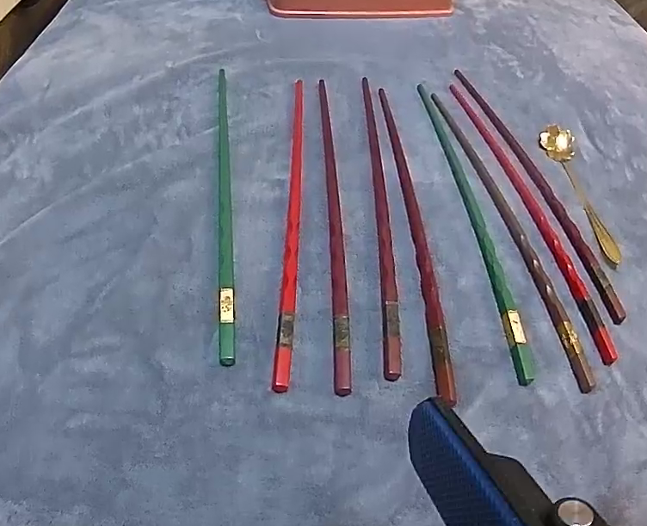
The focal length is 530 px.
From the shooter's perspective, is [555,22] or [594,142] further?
[555,22]

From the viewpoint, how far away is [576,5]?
0.551 metres

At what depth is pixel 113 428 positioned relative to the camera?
21.8 cm

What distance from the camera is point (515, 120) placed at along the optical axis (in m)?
0.383

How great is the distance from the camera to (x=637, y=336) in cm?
27.4

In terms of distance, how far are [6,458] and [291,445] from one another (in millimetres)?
132

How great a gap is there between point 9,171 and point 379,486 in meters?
0.300

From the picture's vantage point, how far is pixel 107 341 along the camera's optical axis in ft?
0.799

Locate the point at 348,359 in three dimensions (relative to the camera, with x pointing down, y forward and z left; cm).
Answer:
(4.5, 24.8, -1.3)

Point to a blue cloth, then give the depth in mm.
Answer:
[101,449], 211 mm

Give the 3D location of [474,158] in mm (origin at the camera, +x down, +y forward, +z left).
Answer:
(-68, 346, -105)

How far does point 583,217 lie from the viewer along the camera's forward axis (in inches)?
12.90

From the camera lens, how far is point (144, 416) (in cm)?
22.3

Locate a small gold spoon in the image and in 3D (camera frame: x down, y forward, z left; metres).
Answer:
(585, 200), at (-0.041, 0.337, -0.186)

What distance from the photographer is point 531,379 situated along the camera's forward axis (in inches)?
9.80

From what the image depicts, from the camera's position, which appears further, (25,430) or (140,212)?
(140,212)

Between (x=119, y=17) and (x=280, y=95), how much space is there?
0.211 m

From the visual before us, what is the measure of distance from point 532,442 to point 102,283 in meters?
0.234

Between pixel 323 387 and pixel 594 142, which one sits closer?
pixel 323 387
